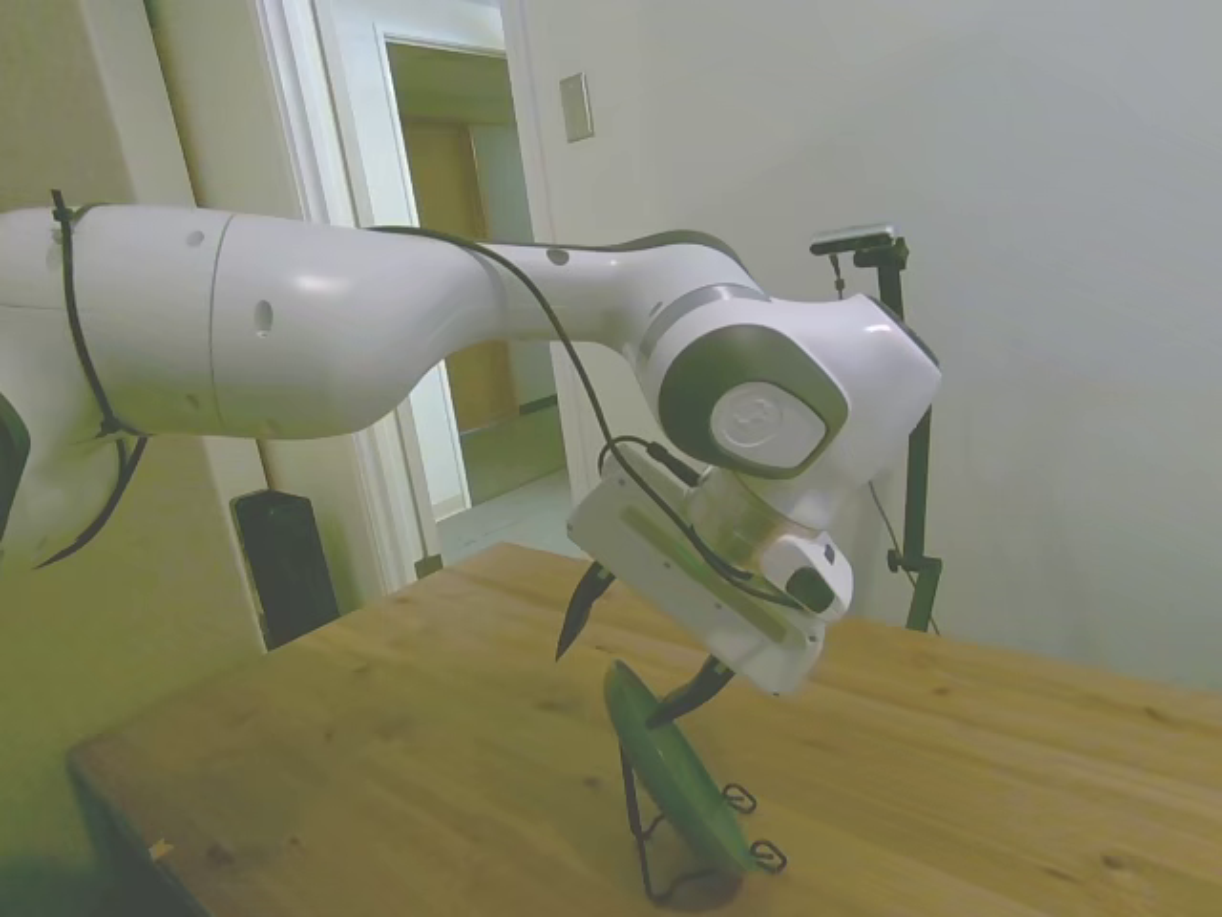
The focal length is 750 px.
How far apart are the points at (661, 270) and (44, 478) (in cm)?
33.4
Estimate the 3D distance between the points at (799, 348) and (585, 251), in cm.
16.1
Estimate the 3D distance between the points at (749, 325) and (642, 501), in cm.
17.2
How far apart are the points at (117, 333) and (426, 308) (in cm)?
13.5
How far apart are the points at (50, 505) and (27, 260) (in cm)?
10.8
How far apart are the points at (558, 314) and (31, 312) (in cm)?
26.9
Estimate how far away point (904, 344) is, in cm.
42.0
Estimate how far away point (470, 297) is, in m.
0.440
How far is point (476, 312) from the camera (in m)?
0.451
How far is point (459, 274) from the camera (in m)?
0.424
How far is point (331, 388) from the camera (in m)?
0.347
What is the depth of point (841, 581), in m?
0.495
